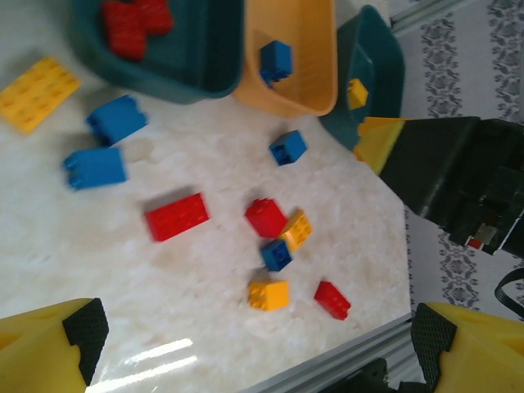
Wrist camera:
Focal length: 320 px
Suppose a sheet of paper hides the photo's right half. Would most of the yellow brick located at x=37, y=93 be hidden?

No

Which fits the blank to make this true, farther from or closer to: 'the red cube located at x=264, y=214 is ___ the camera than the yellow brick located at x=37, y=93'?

Farther from

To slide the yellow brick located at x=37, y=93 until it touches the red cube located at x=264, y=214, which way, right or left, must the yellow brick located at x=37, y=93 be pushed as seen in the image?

Right

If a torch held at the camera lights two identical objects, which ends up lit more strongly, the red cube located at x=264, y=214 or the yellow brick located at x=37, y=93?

The yellow brick

